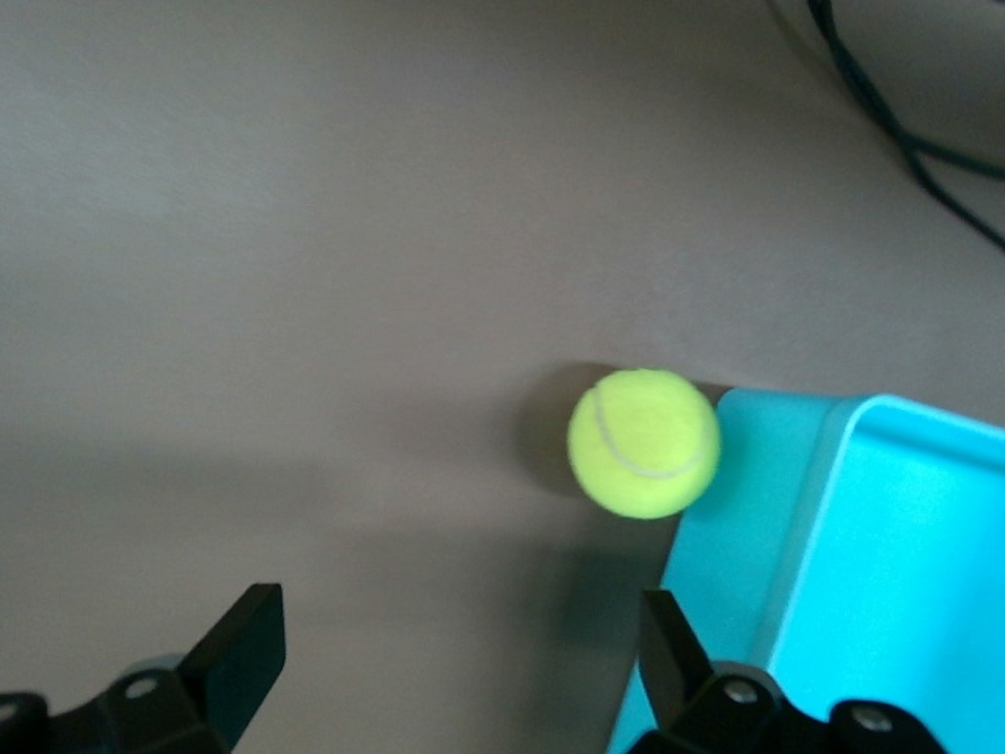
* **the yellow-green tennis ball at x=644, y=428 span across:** 2.6in
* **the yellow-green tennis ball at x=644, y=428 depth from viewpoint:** 10.0in
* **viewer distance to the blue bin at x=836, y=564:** 13.5in
